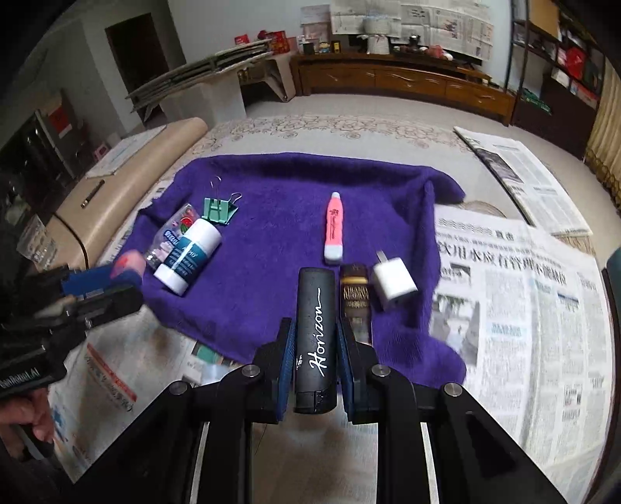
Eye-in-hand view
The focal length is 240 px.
Depth estimate for pixel (x=272, y=108), please.

1.575 metres.

is the camera less than 0.52 metres away from pixel (x=235, y=166)
Answer yes or no.

Yes.

Guess how far pixel (x=396, y=363) is from the lens.

0.132 metres.

